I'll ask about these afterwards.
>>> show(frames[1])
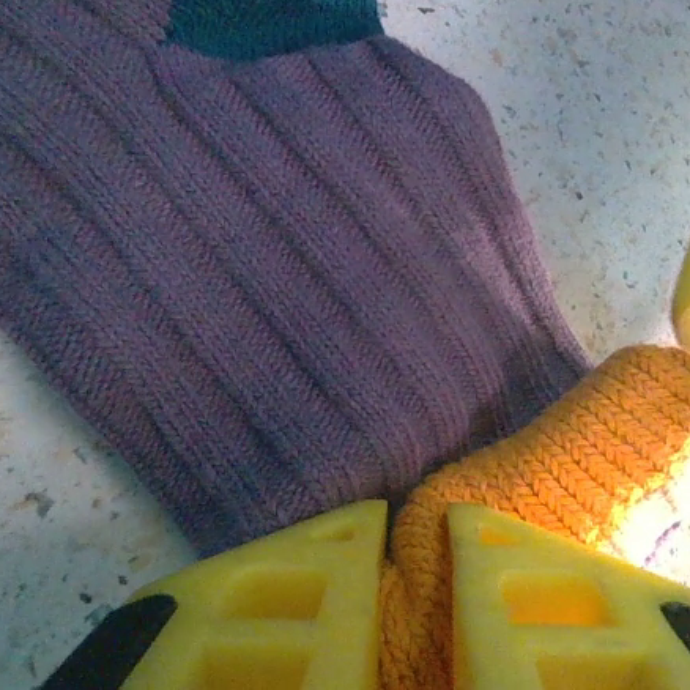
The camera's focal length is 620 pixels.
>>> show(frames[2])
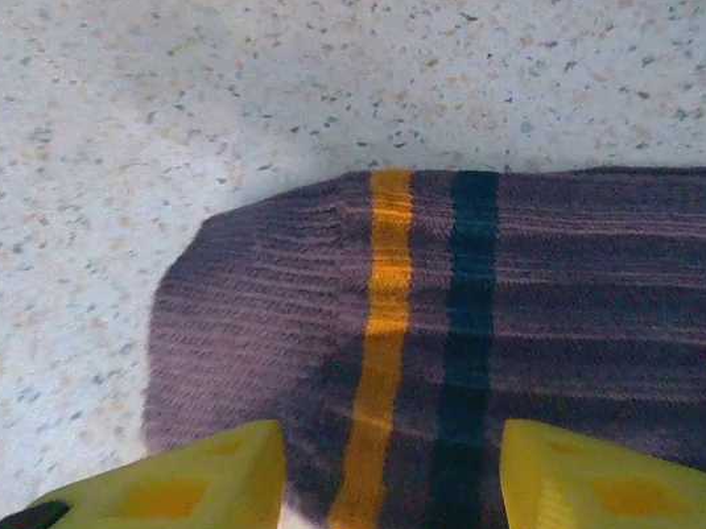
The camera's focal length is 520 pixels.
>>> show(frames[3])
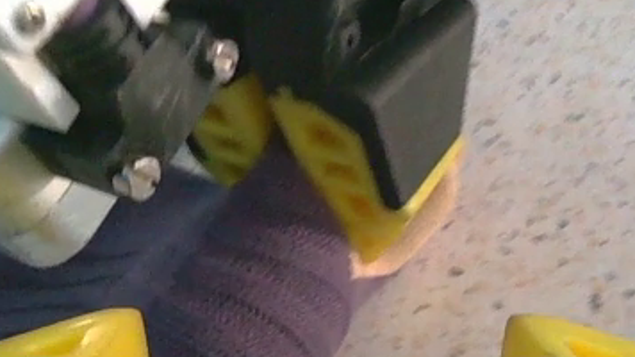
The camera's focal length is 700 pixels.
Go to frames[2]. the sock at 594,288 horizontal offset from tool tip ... Right by 4.3 cm
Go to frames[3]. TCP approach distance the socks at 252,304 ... 4.2 cm
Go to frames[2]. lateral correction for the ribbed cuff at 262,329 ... Left
